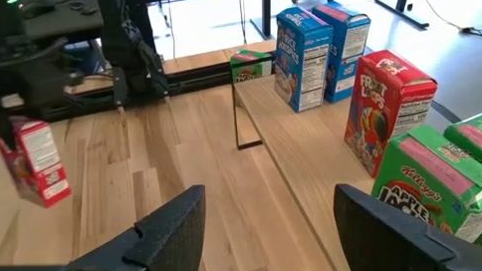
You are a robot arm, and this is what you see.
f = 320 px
The red box near (394, 90) appears at a camera distance of 30.2 centimetres.
The green cereal box near (432, 182) appears at a camera distance of 22.0 centimetres.
Compared with the fingertips, the green cereal box near (432, 182) sits off to the side by 12.0 centimetres to the right.
The lateral offset of the red box near (394, 90) from the gripper fingertips is 13.2 centimetres to the right.
